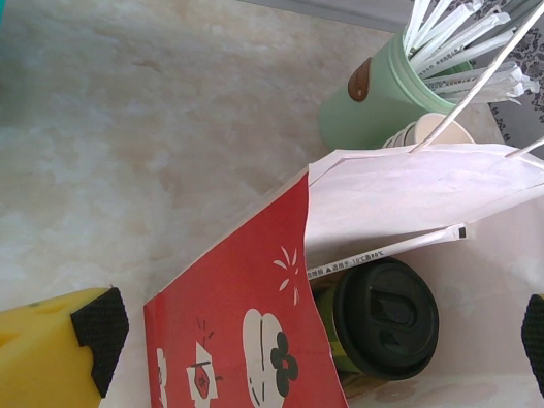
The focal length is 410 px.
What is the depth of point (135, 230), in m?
0.343
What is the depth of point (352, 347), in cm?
27.8
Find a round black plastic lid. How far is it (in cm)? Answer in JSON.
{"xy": [389, 316], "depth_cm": 28.8}
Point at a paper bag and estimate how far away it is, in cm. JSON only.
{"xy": [452, 212], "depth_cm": 28.6}
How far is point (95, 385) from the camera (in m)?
0.085
